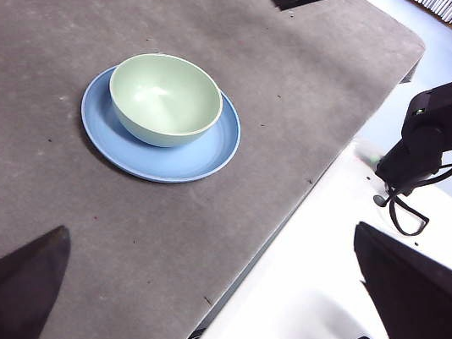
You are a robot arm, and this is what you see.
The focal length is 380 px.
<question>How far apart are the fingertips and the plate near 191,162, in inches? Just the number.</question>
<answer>13.8</answer>
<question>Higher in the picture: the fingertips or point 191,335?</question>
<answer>the fingertips</answer>
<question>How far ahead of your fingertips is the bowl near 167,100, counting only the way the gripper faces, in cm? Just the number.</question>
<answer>40.4</answer>
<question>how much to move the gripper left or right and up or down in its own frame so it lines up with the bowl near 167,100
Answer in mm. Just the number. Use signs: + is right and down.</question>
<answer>(-64, 57)</answer>
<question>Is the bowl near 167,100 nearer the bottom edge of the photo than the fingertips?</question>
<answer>no</answer>
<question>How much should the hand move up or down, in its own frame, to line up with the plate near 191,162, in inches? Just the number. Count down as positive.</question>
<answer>4.6</answer>
